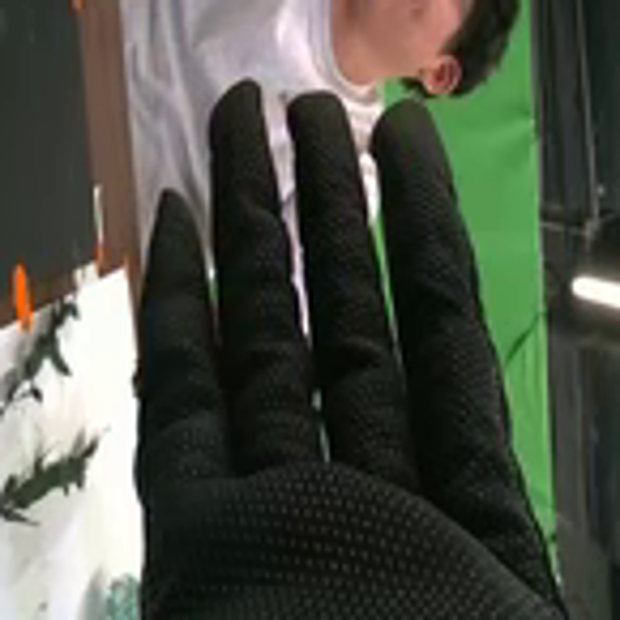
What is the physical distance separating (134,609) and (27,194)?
153 millimetres

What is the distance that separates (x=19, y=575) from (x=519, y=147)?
121.2 cm

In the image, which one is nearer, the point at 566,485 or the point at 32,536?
the point at 32,536

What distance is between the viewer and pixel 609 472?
173.9cm

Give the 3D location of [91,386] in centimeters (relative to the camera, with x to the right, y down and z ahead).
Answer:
(-14.3, 2.8, 32.6)

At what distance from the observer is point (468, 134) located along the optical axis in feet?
3.892

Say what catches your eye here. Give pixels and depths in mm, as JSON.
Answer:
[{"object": "leafy stem", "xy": [6, 493], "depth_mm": 226}]

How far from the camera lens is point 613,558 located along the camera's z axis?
1762 millimetres

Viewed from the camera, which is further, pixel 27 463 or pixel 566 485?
pixel 566 485

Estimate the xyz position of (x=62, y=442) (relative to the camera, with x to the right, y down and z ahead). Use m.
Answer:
(-0.139, 0.041, 0.279)

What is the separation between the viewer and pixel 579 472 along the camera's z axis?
185.1 centimetres

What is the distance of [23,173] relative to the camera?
256 mm

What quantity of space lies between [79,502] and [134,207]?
202 mm

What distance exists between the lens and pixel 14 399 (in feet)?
0.777

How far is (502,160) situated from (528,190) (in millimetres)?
79

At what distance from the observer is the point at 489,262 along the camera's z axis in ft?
3.907

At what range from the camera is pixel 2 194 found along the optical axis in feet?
0.770
